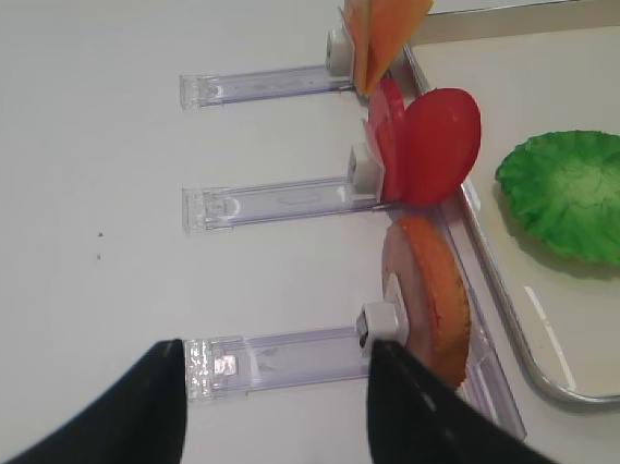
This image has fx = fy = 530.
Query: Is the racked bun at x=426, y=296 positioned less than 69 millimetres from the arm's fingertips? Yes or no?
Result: No.
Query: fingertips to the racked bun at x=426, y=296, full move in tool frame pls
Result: Right: 71 millimetres, down: 45 millimetres, forward: 116 millimetres.
